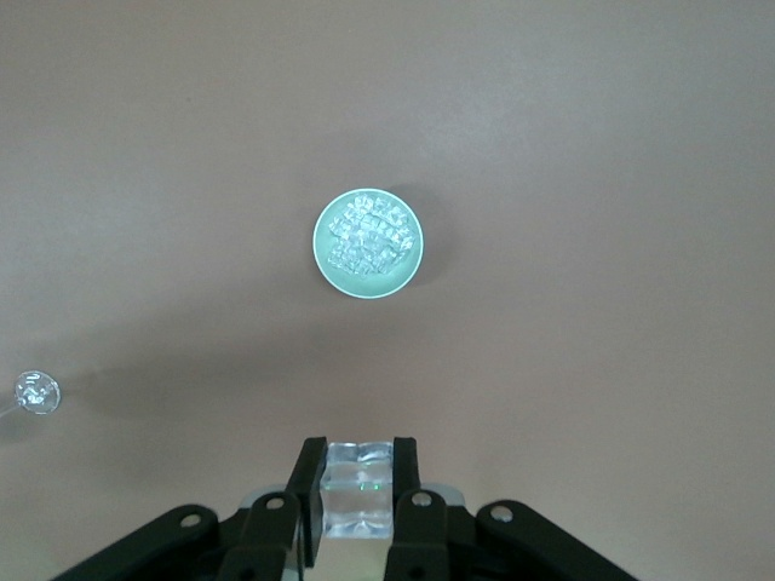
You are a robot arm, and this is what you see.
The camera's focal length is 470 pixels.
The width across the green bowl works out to 13.7 centimeters.
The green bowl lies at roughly 60.4 centimeters from the camera.
